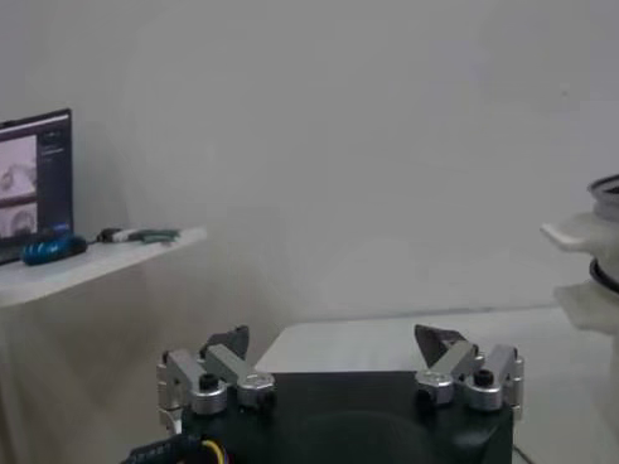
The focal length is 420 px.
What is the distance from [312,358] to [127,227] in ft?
1.54

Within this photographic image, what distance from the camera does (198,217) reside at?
2.590ft

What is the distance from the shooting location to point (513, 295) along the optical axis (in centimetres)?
67.0

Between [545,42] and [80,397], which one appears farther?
[80,397]

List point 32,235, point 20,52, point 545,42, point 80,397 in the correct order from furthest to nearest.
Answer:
point 80,397
point 20,52
point 32,235
point 545,42

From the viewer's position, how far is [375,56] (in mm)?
661

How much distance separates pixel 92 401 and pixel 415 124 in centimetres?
90.3

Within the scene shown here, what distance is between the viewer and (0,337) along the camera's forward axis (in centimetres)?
96.6

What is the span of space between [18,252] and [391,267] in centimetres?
58.7

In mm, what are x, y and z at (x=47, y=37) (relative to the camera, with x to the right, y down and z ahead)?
(-511, -379, 805)

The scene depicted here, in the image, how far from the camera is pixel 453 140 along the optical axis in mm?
652

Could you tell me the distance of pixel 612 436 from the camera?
1.159 ft

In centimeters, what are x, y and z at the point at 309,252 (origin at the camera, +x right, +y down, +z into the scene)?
(0.0, 3.7, 74.7)

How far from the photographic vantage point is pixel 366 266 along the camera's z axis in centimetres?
72.5

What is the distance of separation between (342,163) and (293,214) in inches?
4.98

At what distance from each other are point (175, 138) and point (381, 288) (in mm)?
466

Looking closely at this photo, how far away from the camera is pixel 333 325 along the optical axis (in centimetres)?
72.2

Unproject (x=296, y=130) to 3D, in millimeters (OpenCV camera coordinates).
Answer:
(-22, -174, 714)

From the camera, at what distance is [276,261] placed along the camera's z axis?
0.77m

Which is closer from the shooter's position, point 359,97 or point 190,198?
point 359,97

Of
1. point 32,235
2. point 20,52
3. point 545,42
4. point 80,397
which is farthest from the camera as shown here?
point 80,397

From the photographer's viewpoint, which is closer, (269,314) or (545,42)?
(545,42)

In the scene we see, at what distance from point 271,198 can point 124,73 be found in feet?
1.21
